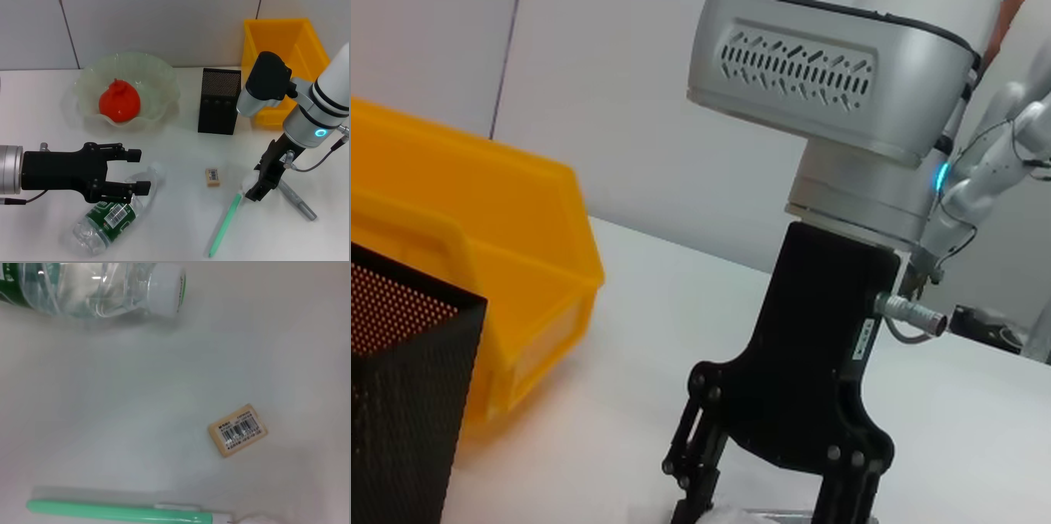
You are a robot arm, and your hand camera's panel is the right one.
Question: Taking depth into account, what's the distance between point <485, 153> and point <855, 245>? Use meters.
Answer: About 0.269m apart.

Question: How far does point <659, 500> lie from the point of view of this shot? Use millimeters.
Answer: 472mm from the camera.

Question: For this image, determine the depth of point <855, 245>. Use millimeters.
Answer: Its depth is about 356mm.

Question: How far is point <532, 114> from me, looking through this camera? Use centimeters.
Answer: The camera is 85.3cm from point <532, 114>.

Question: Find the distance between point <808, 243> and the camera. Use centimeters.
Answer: It's roughly 36.4cm from the lens.

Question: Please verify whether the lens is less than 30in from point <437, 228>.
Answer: yes

